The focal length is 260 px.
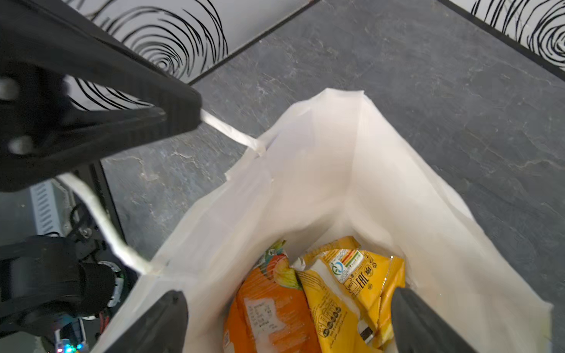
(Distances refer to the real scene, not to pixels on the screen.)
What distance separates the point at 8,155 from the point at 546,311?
20.1cm

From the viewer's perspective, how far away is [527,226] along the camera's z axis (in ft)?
1.086

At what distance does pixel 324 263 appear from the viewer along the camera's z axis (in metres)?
0.281

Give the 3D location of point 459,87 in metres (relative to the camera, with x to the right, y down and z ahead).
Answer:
(0.294, -0.137, 0.409)

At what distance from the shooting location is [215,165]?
0.439m

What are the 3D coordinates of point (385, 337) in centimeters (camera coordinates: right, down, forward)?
(9.4, 13.6, 24.5)

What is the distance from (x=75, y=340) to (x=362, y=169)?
1.380ft

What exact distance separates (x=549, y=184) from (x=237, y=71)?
0.521 m

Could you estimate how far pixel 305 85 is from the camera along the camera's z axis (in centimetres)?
46.3

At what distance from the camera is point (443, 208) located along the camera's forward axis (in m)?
0.128

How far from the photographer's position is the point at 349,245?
1.020 feet

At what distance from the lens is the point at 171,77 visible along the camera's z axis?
0.356 ft

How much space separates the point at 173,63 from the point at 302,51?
27.0 centimetres

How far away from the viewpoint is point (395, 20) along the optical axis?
47.8 centimetres

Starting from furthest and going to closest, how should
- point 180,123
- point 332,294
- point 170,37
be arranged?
point 170,37, point 332,294, point 180,123

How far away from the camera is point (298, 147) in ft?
0.544

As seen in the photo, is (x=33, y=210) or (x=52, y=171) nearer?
(x=52, y=171)

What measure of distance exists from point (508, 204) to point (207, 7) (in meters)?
0.581

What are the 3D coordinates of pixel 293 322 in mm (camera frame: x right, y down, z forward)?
(11, 127, 252)

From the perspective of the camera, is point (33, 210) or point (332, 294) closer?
point (332, 294)

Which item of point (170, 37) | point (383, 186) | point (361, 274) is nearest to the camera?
point (383, 186)

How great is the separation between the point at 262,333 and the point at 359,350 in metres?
0.087

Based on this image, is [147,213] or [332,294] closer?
[332,294]
